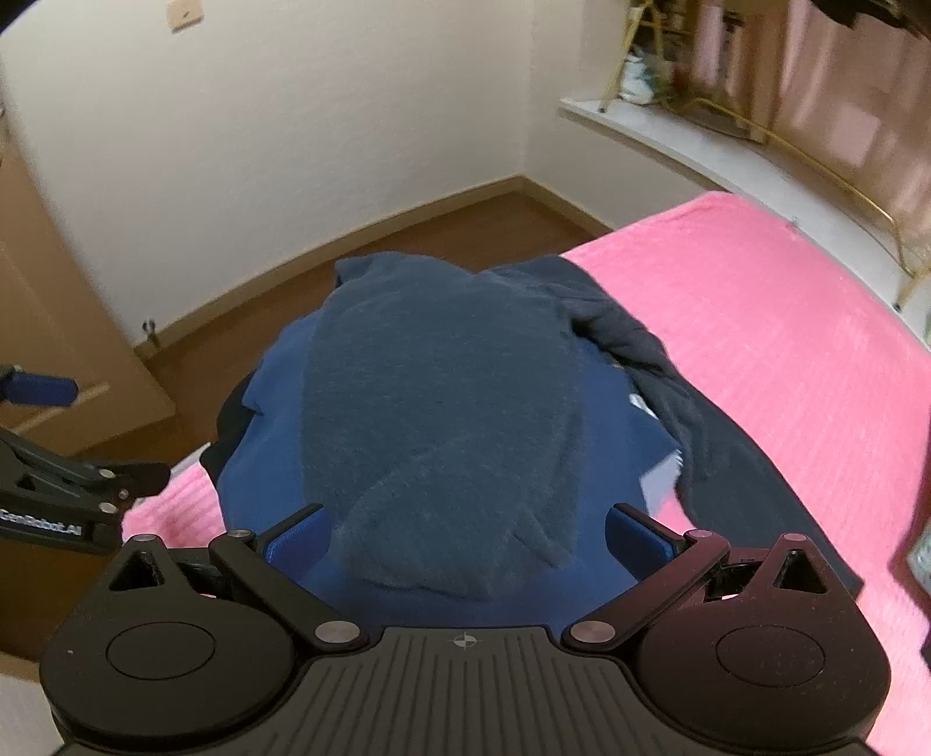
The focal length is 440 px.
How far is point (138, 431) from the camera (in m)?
1.073
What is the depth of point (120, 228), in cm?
92.4
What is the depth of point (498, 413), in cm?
27.0
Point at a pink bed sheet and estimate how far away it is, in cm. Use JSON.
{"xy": [754, 313], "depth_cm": 56.6}
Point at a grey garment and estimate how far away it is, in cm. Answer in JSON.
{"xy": [441, 445], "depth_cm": 25.8}
